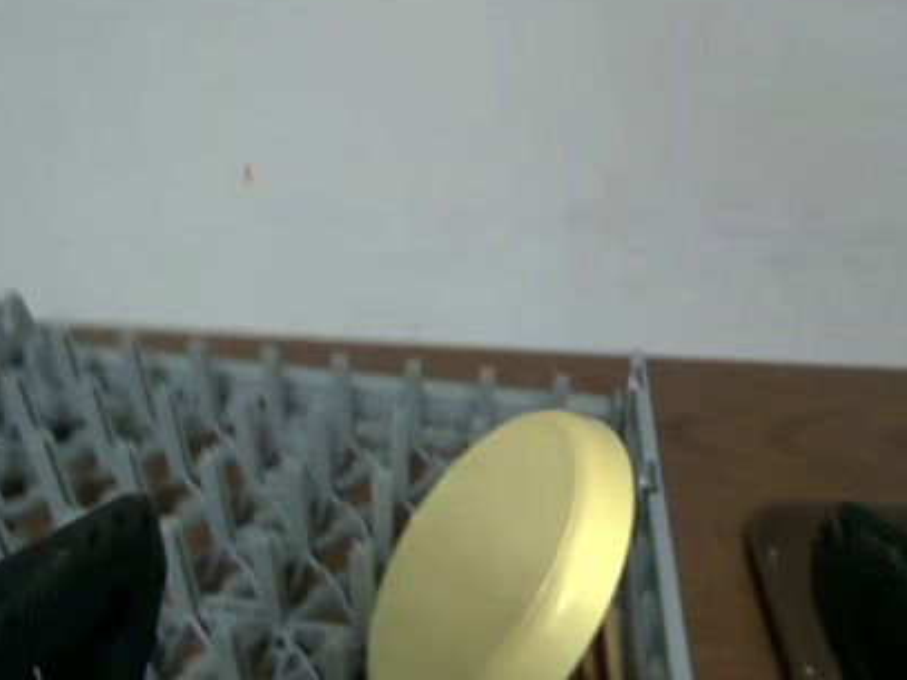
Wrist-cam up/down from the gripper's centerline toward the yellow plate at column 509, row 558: Down.
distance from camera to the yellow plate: 33 centimetres.
